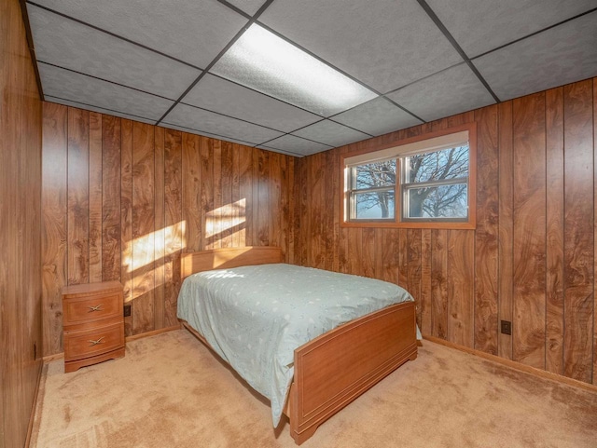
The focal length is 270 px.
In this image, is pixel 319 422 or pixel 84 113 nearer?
pixel 319 422

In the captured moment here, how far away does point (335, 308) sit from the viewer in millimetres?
1925

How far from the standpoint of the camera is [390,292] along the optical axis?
2369 millimetres

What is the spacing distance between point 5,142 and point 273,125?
2.23m

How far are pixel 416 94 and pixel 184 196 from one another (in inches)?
107

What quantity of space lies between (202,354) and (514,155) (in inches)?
134

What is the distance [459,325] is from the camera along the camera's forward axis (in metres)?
2.71

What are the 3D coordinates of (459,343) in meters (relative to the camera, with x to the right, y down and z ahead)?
(1.61, 1.20, 2.71)

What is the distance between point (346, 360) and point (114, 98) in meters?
2.86

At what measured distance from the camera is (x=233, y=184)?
3.75 metres

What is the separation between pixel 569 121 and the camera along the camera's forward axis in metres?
2.13

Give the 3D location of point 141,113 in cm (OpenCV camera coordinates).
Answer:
(-157, -111, 270)

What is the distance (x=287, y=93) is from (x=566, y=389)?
3187 mm

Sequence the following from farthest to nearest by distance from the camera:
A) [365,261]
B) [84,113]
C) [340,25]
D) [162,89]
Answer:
1. [365,261]
2. [84,113]
3. [162,89]
4. [340,25]

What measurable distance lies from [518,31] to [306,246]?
333cm

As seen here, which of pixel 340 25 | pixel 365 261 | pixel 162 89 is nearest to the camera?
pixel 340 25

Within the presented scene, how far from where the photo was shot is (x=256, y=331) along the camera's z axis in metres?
1.92

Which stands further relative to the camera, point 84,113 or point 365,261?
point 365,261

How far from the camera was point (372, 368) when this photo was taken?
2.07m

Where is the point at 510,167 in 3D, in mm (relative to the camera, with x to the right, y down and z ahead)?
(1895, -508, 2414)

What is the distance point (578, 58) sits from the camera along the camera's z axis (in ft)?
5.82

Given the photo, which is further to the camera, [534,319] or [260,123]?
[260,123]

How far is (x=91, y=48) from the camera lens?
1.70 meters
